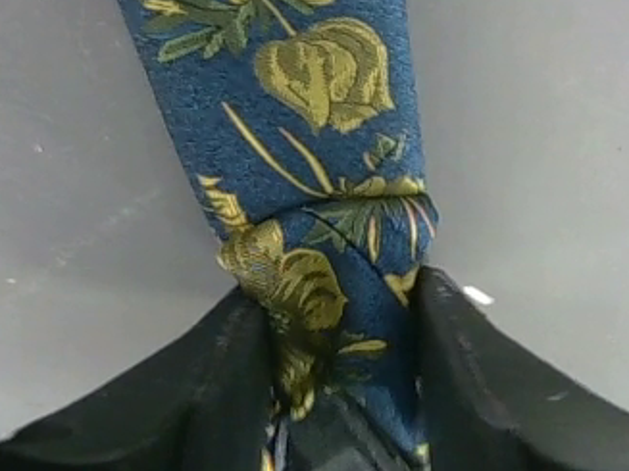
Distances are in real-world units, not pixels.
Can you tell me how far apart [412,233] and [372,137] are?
0.062ft

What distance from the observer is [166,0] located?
0.310ft

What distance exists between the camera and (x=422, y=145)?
12.1 centimetres

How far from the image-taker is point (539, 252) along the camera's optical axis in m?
0.148

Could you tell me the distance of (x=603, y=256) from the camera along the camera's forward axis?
0.151 m

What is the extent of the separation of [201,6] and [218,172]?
0.094 ft

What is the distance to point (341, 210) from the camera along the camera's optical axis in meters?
0.121

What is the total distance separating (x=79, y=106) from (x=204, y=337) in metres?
0.042

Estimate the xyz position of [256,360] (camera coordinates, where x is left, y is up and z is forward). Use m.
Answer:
(0.009, -0.020, 0.121)

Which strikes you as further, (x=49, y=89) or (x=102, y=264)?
(x=102, y=264)

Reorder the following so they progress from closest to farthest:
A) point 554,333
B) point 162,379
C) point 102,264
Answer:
point 162,379, point 102,264, point 554,333

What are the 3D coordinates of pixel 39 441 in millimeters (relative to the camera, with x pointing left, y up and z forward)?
(25, -19, 71)

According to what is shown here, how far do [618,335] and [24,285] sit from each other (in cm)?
12.8

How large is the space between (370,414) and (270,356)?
21mm

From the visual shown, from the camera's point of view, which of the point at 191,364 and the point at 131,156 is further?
the point at 131,156

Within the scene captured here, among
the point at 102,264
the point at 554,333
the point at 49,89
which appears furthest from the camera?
the point at 554,333

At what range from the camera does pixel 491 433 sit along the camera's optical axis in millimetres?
73

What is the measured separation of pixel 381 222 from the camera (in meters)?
0.122

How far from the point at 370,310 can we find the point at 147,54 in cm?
5.6

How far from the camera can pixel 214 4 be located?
96 mm

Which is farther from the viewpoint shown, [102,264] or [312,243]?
[102,264]

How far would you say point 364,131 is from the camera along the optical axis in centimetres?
11.4

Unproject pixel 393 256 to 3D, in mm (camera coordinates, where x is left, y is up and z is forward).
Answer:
(-13, -3, 124)
